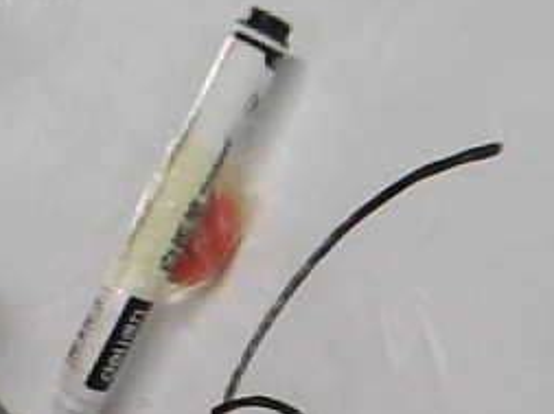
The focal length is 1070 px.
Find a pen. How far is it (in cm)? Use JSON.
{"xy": [176, 198], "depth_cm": 27.5}
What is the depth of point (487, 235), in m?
0.239
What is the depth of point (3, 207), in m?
0.366
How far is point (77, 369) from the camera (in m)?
0.285
